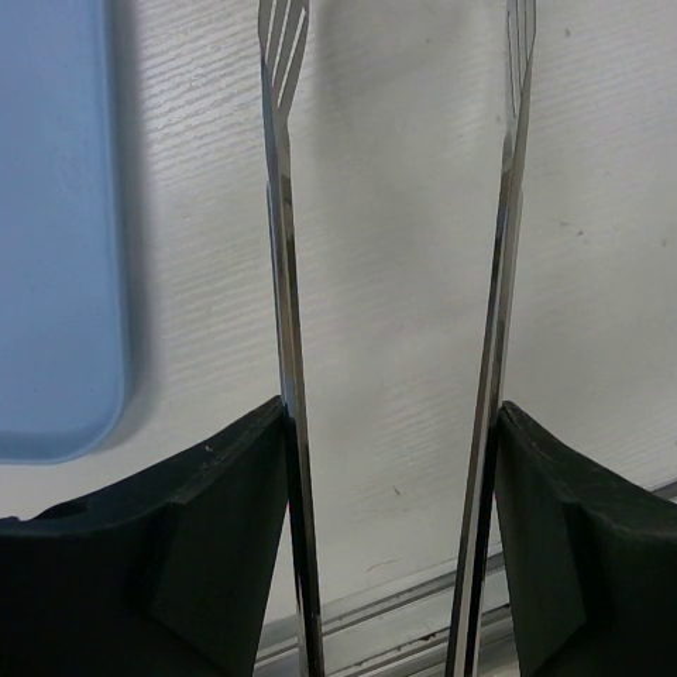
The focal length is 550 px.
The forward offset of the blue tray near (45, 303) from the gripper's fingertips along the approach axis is 2 inches.
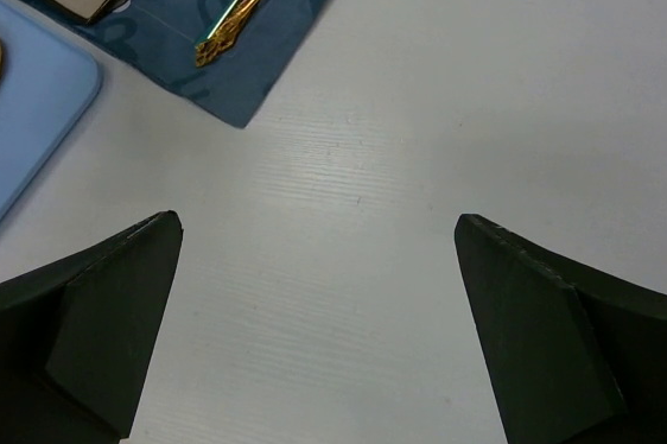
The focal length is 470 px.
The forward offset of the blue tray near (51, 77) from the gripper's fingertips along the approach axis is 11 inches.
